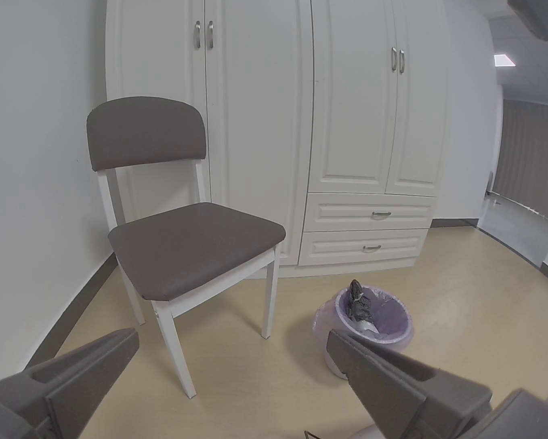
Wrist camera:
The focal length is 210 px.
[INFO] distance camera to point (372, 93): 781 mm.
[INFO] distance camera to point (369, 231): 1030 mm.
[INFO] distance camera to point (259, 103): 719 mm.
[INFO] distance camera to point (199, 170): 715 mm.
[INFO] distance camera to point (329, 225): 972 mm.
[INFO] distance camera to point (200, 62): 617 mm.
